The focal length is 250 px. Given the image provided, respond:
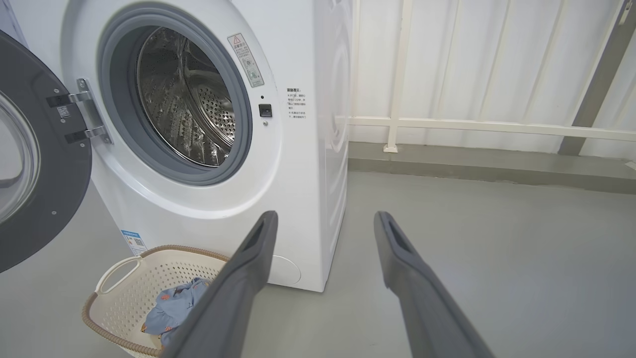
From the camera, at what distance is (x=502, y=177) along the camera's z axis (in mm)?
1092

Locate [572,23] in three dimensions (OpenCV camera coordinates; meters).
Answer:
(0.994, -0.599, 0.883)

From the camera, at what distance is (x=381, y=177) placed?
1168mm

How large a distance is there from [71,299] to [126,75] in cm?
60.2

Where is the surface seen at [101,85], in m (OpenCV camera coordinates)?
(-0.413, -0.178, 0.457)

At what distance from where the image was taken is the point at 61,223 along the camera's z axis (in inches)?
18.52

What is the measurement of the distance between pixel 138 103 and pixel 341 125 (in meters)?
0.46

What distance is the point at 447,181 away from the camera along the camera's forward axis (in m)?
1.12

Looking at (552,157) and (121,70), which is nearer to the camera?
(121,70)

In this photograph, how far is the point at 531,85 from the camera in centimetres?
101.6

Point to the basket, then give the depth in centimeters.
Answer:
[129, 278], 53.4 centimeters

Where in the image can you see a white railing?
(487, 125)

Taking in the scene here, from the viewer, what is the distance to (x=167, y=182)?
55.0 cm

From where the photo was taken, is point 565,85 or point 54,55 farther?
point 565,85

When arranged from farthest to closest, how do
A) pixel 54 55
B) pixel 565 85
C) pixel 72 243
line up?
pixel 565 85
pixel 72 243
pixel 54 55

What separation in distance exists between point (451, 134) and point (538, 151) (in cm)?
42.5

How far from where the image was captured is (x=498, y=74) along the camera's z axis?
103.1 cm

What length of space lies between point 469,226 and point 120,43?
1.03m

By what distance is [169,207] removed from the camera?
1.862 feet
